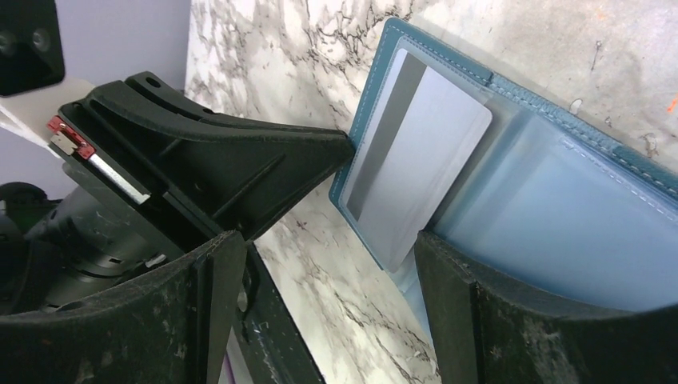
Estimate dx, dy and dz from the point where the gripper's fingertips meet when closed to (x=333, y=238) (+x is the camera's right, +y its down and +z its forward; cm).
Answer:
(0.0, 0.8, 6.6)

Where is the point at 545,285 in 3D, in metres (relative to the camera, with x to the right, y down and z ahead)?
(0.062, 0.028, 0.105)

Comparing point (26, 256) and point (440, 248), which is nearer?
point (440, 248)

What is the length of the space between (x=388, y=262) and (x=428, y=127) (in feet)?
0.219

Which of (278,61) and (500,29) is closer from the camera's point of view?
(500,29)

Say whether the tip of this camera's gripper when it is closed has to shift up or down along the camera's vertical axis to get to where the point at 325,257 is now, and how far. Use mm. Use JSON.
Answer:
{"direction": "down", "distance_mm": 22}

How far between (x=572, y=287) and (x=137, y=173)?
0.174 meters

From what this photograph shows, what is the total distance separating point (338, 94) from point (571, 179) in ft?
0.435

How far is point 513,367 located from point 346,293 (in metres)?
0.149

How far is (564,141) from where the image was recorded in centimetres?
9.7

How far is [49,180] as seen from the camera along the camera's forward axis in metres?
0.538

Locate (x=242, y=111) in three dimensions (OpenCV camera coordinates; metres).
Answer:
(-0.091, -0.077, 0.322)

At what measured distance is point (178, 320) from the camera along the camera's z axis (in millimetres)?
90

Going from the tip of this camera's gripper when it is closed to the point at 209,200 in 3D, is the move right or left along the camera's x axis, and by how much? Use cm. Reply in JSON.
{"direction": "left", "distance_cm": 6.2}

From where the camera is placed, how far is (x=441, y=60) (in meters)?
0.130

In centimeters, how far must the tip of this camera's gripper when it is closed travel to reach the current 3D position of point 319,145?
5.2

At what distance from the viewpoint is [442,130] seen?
5.07 inches

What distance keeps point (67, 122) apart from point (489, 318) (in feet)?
0.561

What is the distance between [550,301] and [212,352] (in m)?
0.098

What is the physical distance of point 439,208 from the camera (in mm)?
135

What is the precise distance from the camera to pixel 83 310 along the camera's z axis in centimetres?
6.6

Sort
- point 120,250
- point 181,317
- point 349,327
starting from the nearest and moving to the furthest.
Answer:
point 181,317 < point 120,250 < point 349,327

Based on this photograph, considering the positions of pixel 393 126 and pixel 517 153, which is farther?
pixel 393 126

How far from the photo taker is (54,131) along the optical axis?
0.144 meters

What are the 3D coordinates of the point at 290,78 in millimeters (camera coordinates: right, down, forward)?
(-35, -81, 243)

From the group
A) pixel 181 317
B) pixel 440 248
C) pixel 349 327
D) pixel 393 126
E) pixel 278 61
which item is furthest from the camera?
pixel 278 61

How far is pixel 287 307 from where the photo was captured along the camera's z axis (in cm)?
27.8
